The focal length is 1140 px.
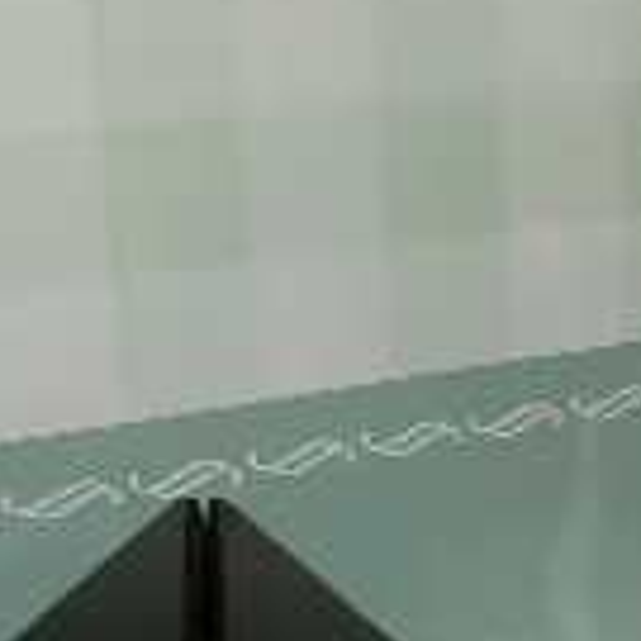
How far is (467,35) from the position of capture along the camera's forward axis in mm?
329

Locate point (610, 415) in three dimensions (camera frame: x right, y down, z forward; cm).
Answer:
(9.1, 3.0, 36.7)

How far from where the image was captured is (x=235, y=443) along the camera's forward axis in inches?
12.63

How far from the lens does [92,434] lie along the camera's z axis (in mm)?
304

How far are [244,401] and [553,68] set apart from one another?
0.132 m

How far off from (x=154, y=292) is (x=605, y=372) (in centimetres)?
14.8

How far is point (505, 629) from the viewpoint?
1.192ft

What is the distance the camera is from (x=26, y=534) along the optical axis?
30.1 cm

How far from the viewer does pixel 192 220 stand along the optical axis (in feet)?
1.007

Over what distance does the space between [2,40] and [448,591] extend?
0.207 m

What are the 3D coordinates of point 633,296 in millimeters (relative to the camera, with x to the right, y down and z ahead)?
(97, -7, 364)

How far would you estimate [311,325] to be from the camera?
0.324 meters

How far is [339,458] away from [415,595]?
0.052 m

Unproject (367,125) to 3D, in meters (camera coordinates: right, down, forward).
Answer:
(0.013, -0.054, 0.322)

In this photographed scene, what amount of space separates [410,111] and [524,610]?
16.0 cm

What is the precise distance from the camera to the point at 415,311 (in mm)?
336

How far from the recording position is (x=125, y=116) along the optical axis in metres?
0.296

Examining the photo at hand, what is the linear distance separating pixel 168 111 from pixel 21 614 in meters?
0.142
